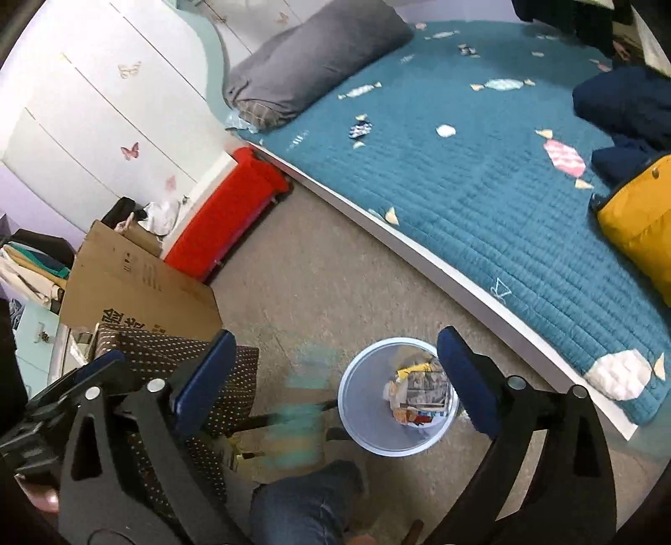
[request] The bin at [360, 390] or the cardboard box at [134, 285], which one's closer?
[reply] The bin is nearer.
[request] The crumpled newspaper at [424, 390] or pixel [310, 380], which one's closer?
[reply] The crumpled newspaper at [424, 390] is nearer.
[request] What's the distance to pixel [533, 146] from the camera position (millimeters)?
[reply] The camera is 329 millimeters from pixel [533, 146].
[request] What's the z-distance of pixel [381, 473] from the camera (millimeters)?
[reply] I'd say 556 millimeters.
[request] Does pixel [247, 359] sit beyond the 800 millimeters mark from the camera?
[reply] no
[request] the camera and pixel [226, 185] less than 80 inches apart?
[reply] yes
